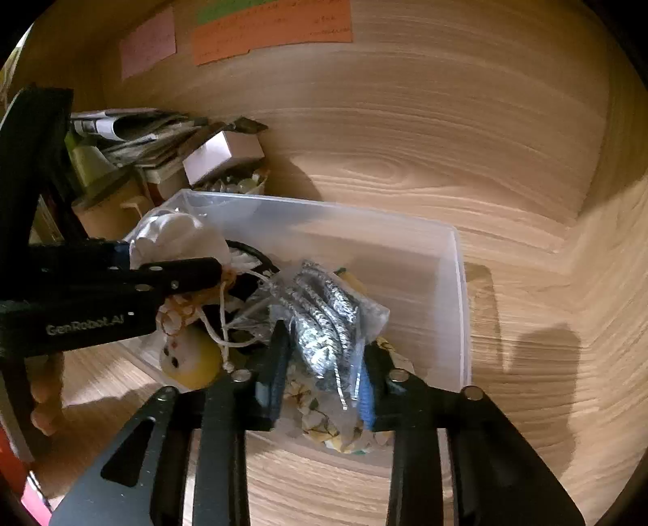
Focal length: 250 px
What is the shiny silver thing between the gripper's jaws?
It is a clear plastic bag with shiny silver, ridged strands inside.
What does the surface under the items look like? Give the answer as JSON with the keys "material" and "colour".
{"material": "wood grain", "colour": "light brown"}
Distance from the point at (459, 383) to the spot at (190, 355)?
Approx. 0.148 m
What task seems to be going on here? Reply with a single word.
Sorting
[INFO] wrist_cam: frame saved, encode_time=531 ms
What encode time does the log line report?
The log line reports an encode time of 531 ms.
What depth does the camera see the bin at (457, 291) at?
Approx. 0.122 m
